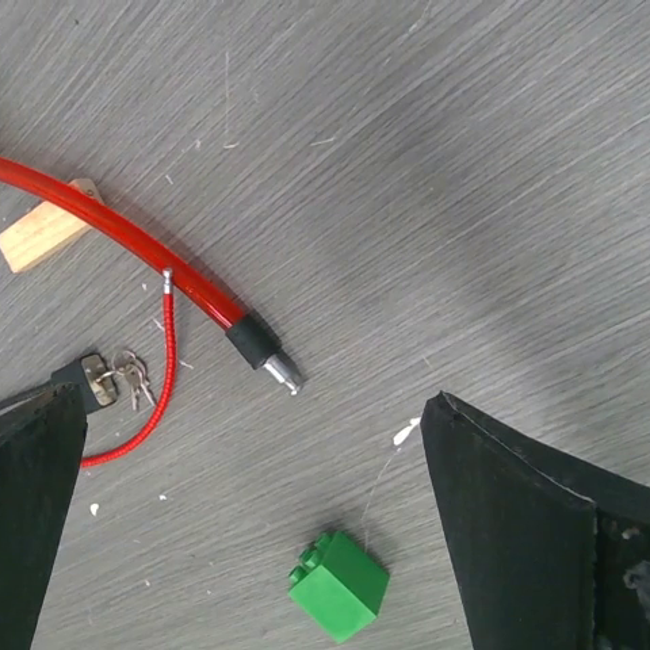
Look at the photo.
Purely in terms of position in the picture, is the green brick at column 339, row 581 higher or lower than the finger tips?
In the picture, the green brick at column 339, row 581 appears lower than the finger tips.
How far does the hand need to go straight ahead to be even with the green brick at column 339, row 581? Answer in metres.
Estimated 0.008 metres.
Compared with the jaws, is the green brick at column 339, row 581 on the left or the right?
Right, as far as I can tell.
